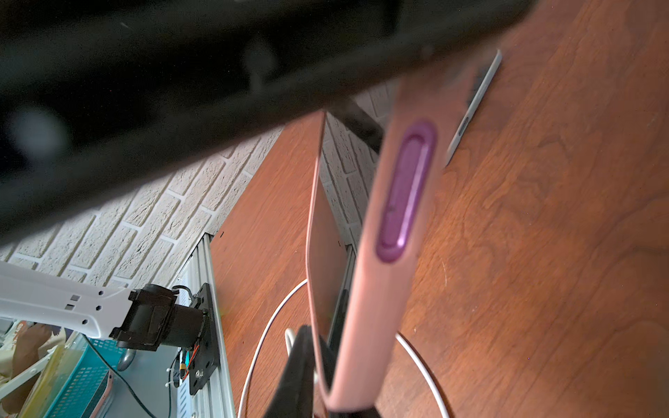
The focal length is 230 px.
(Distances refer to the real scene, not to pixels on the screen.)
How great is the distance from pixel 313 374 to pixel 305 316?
9.69 inches

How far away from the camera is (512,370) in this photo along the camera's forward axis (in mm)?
154

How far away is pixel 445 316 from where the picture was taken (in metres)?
0.193

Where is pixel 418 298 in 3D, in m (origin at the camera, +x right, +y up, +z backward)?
(0.087, -0.079, -0.214)

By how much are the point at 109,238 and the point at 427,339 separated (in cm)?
75.1

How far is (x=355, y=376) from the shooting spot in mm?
51

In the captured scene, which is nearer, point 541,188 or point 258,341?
point 541,188

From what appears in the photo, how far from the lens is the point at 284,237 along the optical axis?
410mm

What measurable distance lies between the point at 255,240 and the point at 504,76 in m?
0.449

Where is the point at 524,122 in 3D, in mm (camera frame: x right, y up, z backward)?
(188, 72, -217)

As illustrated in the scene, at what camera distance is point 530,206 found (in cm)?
18.6

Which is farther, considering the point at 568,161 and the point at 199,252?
the point at 199,252

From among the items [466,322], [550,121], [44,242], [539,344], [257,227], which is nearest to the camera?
[539,344]

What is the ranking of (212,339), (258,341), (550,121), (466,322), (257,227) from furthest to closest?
(257,227) > (212,339) > (258,341) > (550,121) > (466,322)

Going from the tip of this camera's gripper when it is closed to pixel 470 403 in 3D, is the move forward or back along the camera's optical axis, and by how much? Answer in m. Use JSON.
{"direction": "forward", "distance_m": 0.065}

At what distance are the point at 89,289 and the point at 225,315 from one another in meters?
0.198

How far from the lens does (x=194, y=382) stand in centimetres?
38.4

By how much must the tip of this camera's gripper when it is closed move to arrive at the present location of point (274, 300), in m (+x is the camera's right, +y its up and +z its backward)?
(-0.074, -0.084, -0.258)

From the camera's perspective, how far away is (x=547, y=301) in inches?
6.14

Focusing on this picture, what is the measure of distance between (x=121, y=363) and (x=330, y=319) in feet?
2.848

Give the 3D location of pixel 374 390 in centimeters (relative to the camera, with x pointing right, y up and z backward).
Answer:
(1.2, -3.9, -5.2)

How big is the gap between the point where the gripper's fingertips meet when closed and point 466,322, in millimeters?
145

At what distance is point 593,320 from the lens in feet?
0.458

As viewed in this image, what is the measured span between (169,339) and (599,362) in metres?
0.517

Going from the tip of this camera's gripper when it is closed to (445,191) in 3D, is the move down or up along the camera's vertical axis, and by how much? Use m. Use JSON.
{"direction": "up", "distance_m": 0.064}

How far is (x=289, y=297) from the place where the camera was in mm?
332

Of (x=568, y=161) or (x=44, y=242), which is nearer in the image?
(x=568, y=161)
